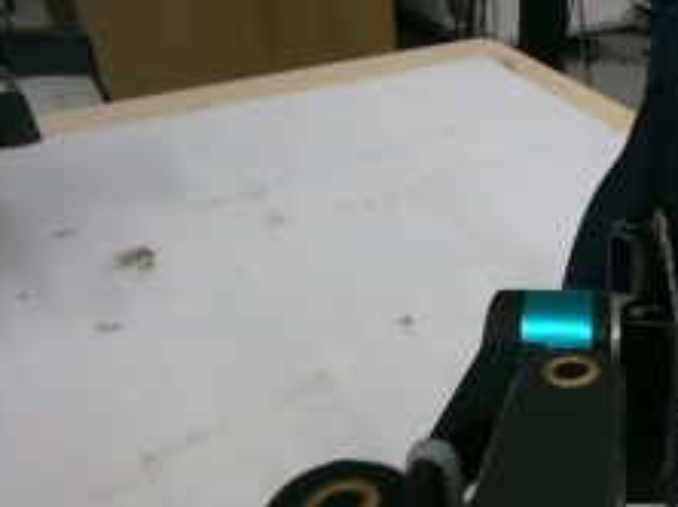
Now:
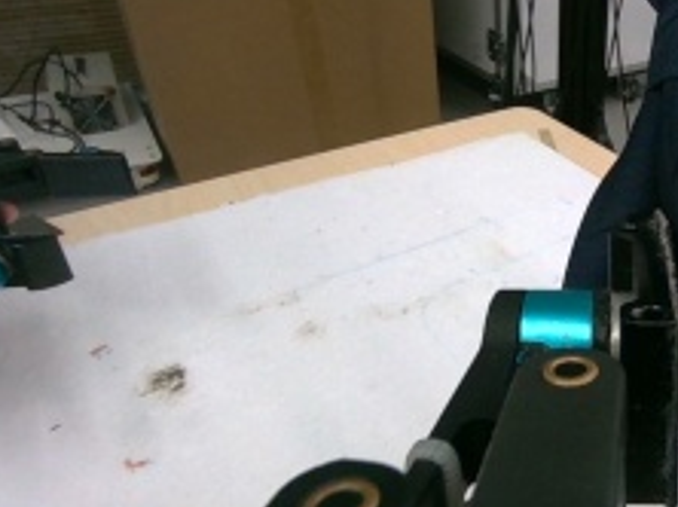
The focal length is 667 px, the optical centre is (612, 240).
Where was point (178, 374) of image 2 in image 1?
[146, 254]
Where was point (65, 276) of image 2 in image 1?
[33, 136]
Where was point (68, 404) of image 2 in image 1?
[36, 278]
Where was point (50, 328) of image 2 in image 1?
[11, 213]
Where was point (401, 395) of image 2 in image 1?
[370, 274]
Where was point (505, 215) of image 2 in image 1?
[469, 127]
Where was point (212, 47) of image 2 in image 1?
out of view
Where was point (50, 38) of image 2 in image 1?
out of view
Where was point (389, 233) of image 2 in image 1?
[354, 140]
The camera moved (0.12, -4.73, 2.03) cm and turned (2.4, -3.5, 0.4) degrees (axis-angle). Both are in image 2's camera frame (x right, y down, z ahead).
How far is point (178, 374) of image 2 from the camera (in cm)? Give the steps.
In image 1: (146, 254)
Lens distortion: small
Corrected for the turn = (146, 254) rotated by (-2.4, 3.5, -0.4) degrees = (204, 284)
Shift in y = 284 - 374 = -90 px
Pixels from centre = 284 - 240 = 44 px
Depth = (focal length * move down - pixels from centre * move ahead) / shift = (667 * (-4.73) - 44 * 2.03) / (-90) = (-3154.91 - 89.32) / (-90) = -3244.23 / (-90) = 36.0 cm
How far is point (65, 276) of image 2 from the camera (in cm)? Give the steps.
In image 1: (33, 136)
Lens distortion: too large to triangulate
Estimated depth ~ 28.7 cm
